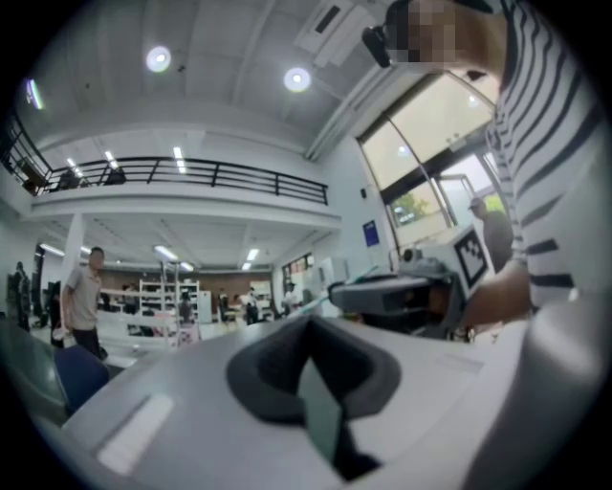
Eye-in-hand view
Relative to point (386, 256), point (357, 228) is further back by 0.60 m.
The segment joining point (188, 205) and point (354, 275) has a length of 3.15 m.
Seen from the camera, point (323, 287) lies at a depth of 3.04 m.
